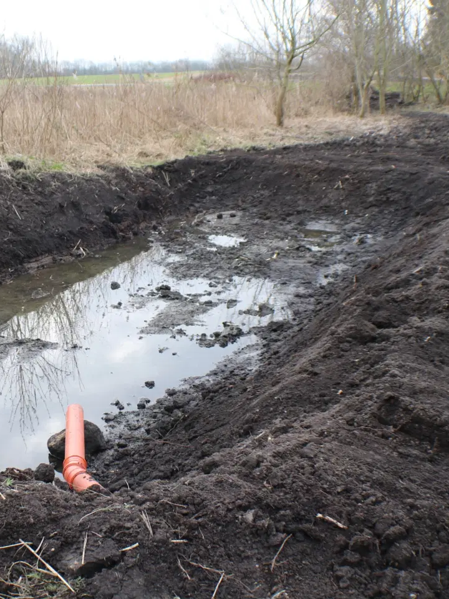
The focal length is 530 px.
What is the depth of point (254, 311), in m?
5.676
